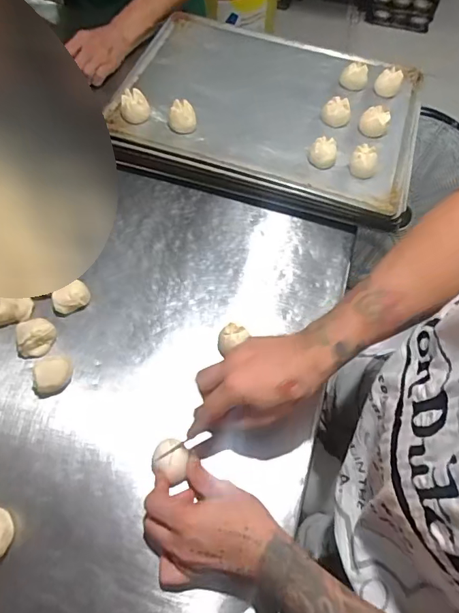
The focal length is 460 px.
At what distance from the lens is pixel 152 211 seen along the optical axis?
691mm

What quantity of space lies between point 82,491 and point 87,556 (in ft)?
0.199

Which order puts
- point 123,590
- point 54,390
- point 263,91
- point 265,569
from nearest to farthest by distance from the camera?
point 265,569, point 123,590, point 54,390, point 263,91

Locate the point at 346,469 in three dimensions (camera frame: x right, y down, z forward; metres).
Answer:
(0.128, 0.175, 0.510)

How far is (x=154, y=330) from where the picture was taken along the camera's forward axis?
1.986 ft

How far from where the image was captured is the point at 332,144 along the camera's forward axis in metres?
0.634

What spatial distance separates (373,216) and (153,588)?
515 millimetres

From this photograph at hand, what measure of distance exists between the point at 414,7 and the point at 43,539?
8.271 feet

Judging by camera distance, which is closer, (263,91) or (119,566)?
(119,566)

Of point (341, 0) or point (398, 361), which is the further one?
point (341, 0)

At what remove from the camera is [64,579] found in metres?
0.478

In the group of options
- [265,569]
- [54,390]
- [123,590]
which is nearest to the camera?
[265,569]

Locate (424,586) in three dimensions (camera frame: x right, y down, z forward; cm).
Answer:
(17.4, 24.5, 42.2)

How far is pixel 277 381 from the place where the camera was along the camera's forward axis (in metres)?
0.444

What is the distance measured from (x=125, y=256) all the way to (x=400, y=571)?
0.487 meters

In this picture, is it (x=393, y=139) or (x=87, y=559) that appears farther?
(x=393, y=139)

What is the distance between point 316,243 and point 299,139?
16.2 centimetres

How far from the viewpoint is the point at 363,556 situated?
1.520 ft

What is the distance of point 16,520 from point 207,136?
534 millimetres

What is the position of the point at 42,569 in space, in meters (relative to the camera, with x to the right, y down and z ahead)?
(-0.183, 0.256, 0.481)

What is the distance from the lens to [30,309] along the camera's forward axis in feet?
1.943

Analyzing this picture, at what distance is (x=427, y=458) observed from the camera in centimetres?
33.6

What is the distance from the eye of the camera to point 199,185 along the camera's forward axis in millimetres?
696
